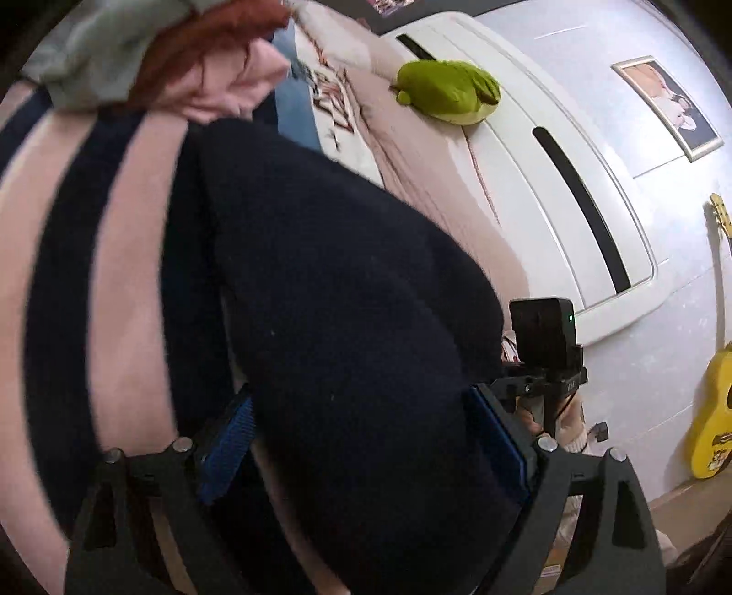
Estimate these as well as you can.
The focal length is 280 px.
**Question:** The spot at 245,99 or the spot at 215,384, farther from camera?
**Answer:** the spot at 245,99

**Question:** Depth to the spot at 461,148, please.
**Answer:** about 624 mm

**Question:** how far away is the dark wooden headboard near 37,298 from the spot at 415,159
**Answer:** no dark wooden headboard in view

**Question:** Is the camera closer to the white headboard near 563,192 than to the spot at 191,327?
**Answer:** no

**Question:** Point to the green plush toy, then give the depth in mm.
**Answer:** 449,92, 448 mm

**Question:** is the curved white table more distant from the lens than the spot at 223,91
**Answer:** not in this picture

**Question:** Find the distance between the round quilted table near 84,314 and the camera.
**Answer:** not in this picture

